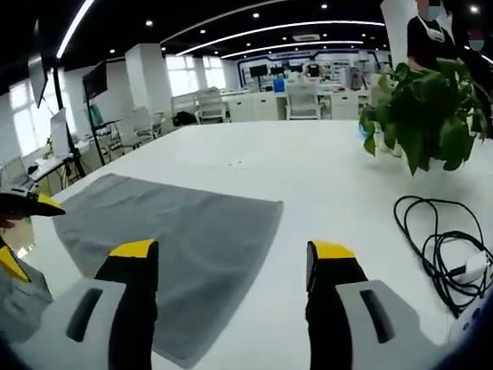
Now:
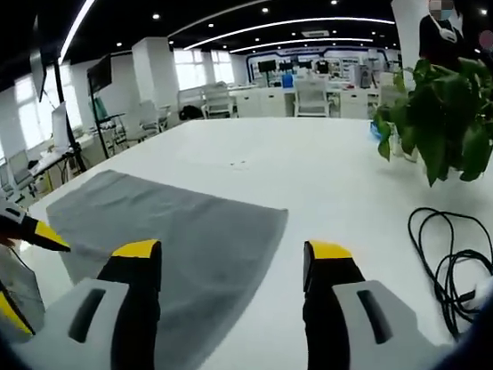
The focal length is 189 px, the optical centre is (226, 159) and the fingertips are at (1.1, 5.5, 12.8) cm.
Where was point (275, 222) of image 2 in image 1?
[271, 213]
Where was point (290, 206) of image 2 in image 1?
[284, 198]
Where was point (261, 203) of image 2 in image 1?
[258, 197]
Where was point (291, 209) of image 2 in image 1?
[285, 201]
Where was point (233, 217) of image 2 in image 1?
[234, 210]
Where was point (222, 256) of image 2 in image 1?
[226, 243]
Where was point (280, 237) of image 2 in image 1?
[277, 226]
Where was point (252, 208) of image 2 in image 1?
[250, 202]
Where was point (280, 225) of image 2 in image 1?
[276, 215]
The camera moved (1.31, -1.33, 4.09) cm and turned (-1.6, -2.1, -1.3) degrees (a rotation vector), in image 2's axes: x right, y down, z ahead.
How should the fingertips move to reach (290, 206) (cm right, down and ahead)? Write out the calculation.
Match in image 1: (284, 198)
Lens distortion: too large to triangulate
Depth ≈ 33.1 cm
Right of the camera ≈ 12.0 cm
Down from the camera ≈ 8.8 cm
From the fingertips = (right, down, depth) − fingertips = (12.0, 8.8, 33.1) − (1.1, 5.5, 12.8) = (10.9, 3.3, 20.3) cm
If I closed now, would that point be between the fingertips? no
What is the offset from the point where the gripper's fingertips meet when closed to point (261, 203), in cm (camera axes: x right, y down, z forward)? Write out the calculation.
Match in image 1: (258, 197)
Lens distortion: too large to triangulate
Depth ≈ 35.9 cm
Right of the camera ≈ 6.8 cm
Down from the camera ≈ 8.5 cm
From the fingertips = (right, down, depth) − fingertips = (6.8, 8.5, 35.9) − (1.1, 5.5, 12.8) = (5.7, 3.0, 23.1) cm
If I closed now, would that point be between the fingertips? no
